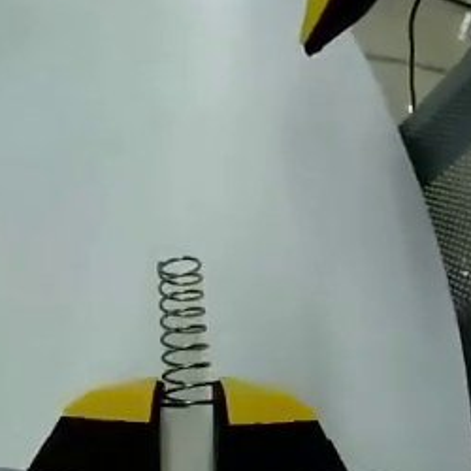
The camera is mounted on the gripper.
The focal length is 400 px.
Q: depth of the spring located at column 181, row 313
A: 163 mm
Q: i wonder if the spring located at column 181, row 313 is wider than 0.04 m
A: no
